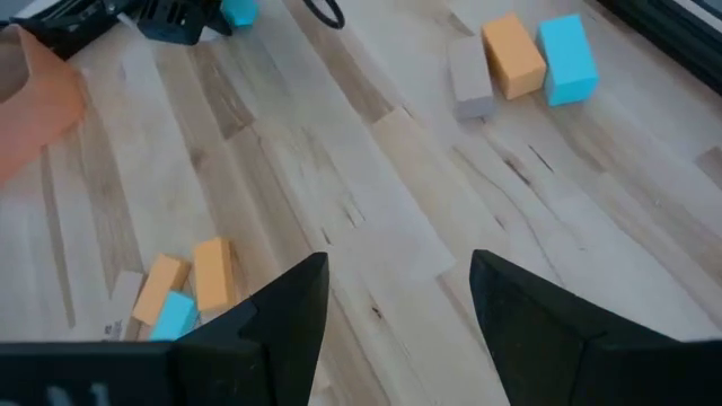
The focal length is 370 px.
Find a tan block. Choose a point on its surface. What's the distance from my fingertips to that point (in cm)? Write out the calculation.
Where the fingertips would meet: pixel (400, 267), depth ≈ 10.9 cm
Tan block: pixel (214, 287), depth ≈ 31.9 cm
Forward = object depth - fingertip depth = 31.9 - 10.9 = 21.0 cm
Right of the fingertips ≈ -14.2 cm
Down from the fingertips ≈ 5.3 cm
Distance = √(forward² + right² + down²) = √(21.0² + (-14.2)² + 5.3²) = 25.9 cm
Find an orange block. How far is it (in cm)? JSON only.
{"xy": [517, 62], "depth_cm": 28.6}
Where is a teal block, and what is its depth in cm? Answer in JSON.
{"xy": [572, 77], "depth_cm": 27.1}
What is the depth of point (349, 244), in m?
0.31
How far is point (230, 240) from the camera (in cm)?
34.6
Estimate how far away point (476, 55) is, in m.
0.30
